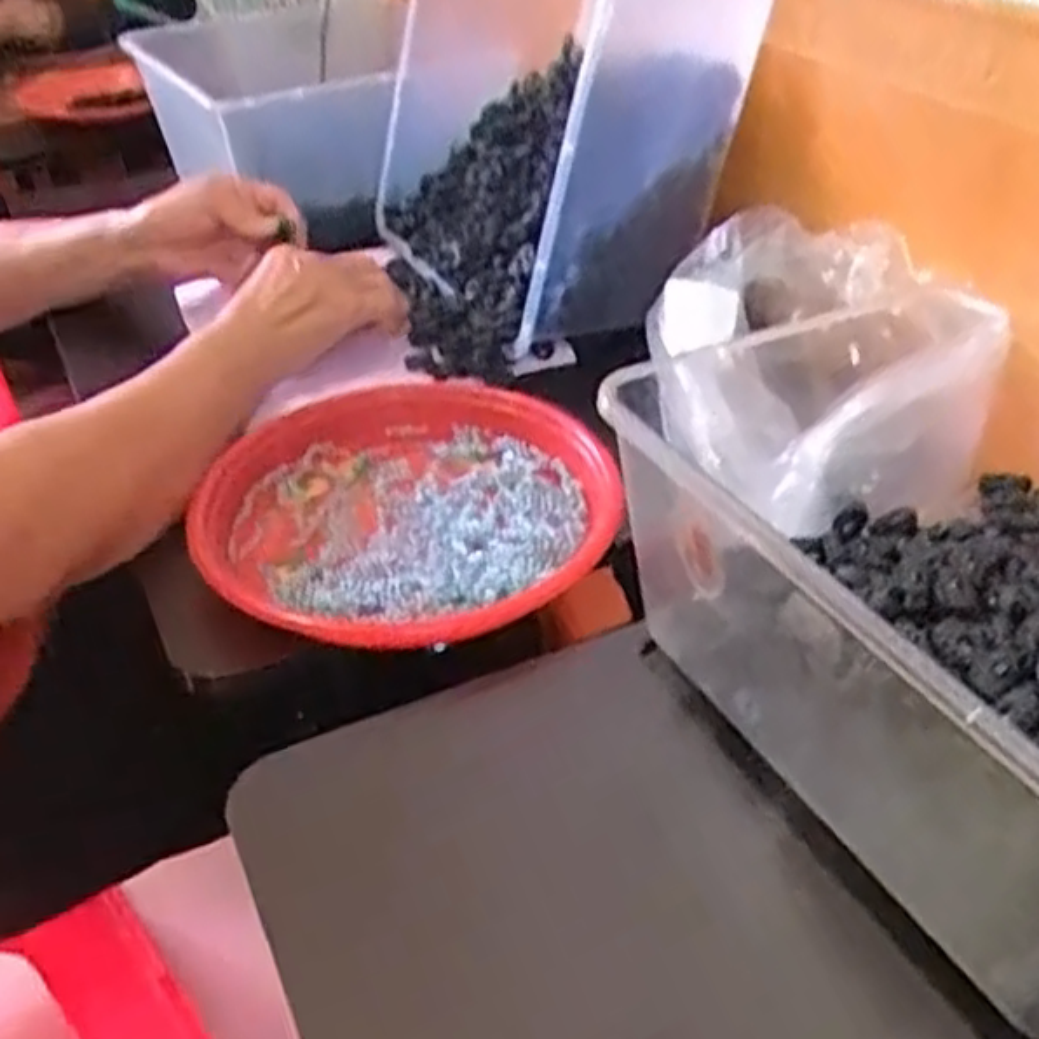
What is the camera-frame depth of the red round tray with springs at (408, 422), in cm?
64.2
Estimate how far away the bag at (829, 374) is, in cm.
66.8
